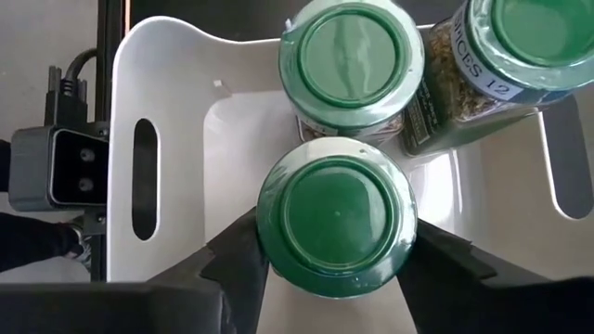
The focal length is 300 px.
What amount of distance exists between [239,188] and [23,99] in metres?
1.416

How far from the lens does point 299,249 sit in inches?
3.17

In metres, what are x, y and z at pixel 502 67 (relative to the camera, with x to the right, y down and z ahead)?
(0.059, -0.030, 0.088)

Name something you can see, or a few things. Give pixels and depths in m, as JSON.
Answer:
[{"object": "white tray", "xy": [172, 110], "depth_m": 0.167}, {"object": "green-lidded jar", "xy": [338, 216], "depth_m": 0.081}]

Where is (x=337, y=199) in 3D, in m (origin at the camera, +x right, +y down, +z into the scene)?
(0.010, 0.008, 0.082)

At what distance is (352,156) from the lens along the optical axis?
83 millimetres

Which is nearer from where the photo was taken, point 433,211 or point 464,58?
point 464,58

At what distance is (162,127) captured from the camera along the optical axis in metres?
0.158

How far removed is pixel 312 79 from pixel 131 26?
206 millimetres

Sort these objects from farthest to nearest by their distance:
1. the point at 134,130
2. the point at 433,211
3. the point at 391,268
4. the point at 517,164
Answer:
the point at 433,211 > the point at 517,164 > the point at 134,130 > the point at 391,268

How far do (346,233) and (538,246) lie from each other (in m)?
0.121

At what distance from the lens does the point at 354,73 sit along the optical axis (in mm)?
91

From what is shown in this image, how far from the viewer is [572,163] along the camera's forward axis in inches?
7.42

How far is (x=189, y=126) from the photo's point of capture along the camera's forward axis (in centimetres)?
18.7

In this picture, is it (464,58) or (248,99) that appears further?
(248,99)

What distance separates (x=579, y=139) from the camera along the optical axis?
190mm

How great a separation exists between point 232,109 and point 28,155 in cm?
11.5

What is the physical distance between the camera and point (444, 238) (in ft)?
0.260
